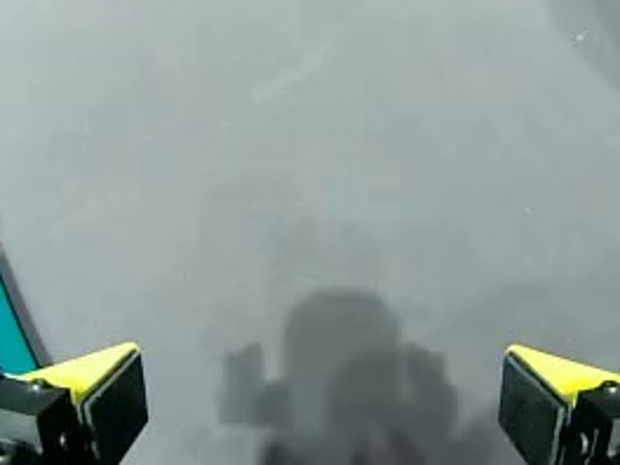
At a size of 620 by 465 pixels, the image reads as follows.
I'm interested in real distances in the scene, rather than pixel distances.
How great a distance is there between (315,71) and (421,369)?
0.21 m

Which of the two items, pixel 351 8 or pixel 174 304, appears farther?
pixel 351 8

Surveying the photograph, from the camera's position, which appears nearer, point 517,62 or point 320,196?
point 320,196

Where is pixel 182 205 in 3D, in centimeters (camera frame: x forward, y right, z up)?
(31.2, -8.2, 1.6)

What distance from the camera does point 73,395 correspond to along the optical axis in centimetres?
8.2

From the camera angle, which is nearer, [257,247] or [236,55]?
[257,247]

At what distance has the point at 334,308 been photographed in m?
0.30

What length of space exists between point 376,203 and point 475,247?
0.07 meters

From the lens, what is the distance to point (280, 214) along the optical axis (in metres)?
0.31

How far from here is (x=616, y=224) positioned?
0.31 metres

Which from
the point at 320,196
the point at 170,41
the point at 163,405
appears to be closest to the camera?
the point at 163,405

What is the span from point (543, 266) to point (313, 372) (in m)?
0.16

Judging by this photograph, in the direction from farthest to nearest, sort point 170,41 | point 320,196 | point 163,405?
1. point 170,41
2. point 320,196
3. point 163,405

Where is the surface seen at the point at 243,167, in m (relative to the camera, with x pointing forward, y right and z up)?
(0.319, -0.044, 0.041)

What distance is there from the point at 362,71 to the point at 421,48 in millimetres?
51

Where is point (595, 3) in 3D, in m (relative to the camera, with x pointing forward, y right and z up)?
(0.367, 0.262, 0.206)

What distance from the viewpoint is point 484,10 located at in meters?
0.36

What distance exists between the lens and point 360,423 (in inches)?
11.01

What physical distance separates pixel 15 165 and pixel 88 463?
0.30m

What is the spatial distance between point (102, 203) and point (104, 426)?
0.814 feet

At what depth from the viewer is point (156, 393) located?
0.28 metres

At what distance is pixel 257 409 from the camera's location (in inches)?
11.06

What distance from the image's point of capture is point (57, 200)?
0.31 metres
